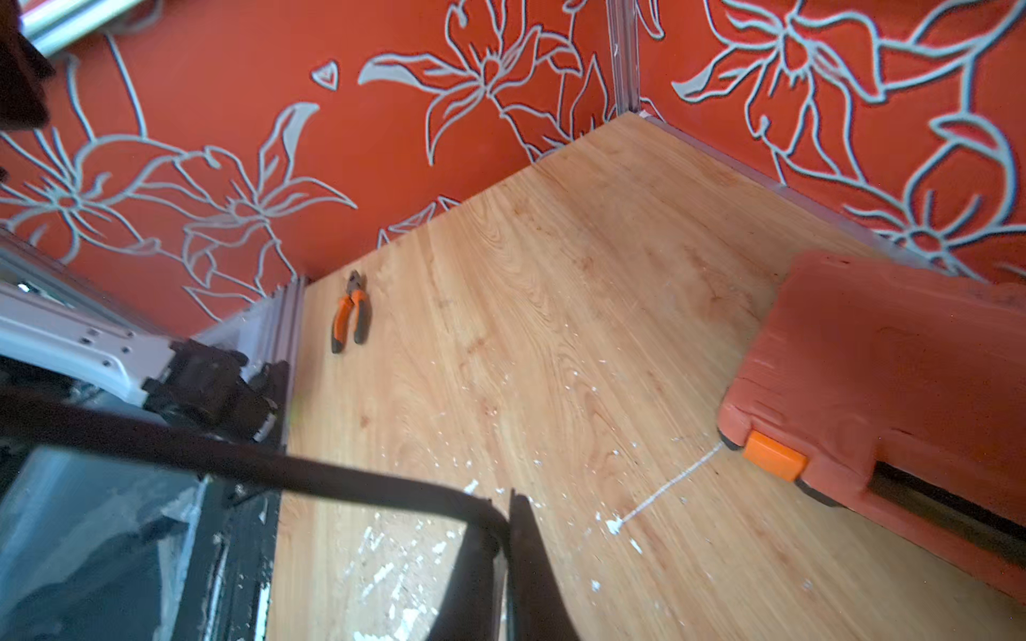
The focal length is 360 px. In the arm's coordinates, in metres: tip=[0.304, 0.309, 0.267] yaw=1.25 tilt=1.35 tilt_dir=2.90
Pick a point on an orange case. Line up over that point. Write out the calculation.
Orange case: at (887, 360)
Going straight down, the gripper lands at: (504, 517)
Error right in the image ≈ 0.233 m
Error up in the image ≈ 0.143 m
Image right, in the arm's axes = (cos(yaw), sin(yaw)) = (cos(1.25), sin(1.25)) = (0.315, 0.949)
Image up, in the arm's axes = (-sin(yaw), cos(yaw)) = (-0.949, 0.315)
Move = error right · image right + error up · image up = 0.233 · (0.315, 0.949) + 0.143 · (-0.949, 0.315) = (-0.062, 0.266) m
New position = tip + move = (0.304, 0.309) + (-0.062, 0.266) = (0.242, 0.575) m
Length of the move = √((-0.062)² + 0.266²) = 0.273 m
Already lined up (within 0.02 m)? 0.273 ≥ 0.02, so no
